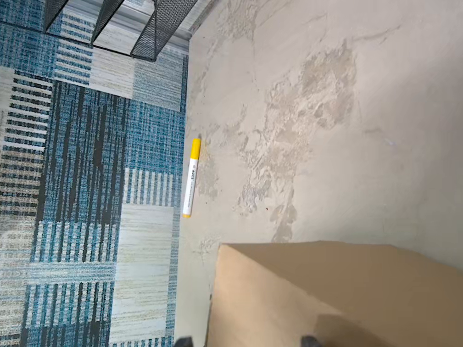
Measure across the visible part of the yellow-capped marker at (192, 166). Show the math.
Physical size ≈ 14.1 cm
Endpoints: (185, 217), (197, 138)
Size in pixels = √((197 - 185)² + (217 - 138)²) = 80 px
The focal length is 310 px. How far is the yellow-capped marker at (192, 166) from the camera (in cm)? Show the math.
Depth = focal length × physical size / size in pixels = 310 × 14.1 / 80 = 54.6 cm
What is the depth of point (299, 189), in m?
0.342
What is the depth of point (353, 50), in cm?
29.9
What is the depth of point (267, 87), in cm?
41.6
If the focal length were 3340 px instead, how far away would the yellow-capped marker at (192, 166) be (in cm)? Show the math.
Depth = focal length × physical size / size in pixels = 3340 × 14.1 / 80 = 588.7 cm
